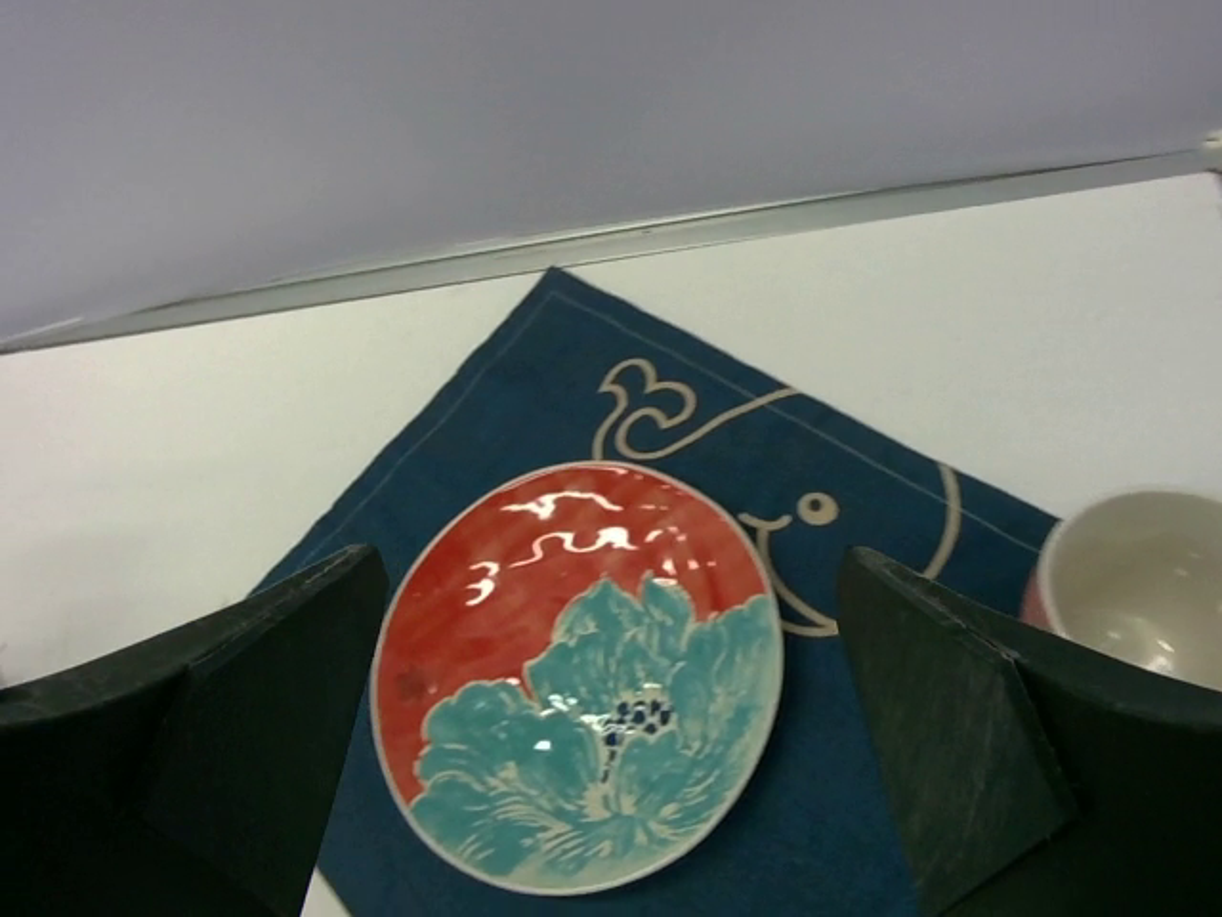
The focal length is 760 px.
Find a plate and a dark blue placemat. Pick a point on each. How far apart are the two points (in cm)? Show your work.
Plate: pixel (575, 692), depth ≈ 38.2 cm
Dark blue placemat: pixel (583, 377), depth ≈ 49.2 cm
Gap across the image ≈ 17.2 cm
Depth gap = 49.2 − 38.2 = 11.0 cm
Distance = √(gap across the image² + depth gap²) = √(17.2² + 11.0²) = 20.4 cm
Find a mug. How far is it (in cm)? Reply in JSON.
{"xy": [1127, 581], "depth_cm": 29.7}
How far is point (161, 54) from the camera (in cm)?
46.1
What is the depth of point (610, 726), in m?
0.37
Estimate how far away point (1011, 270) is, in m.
0.44
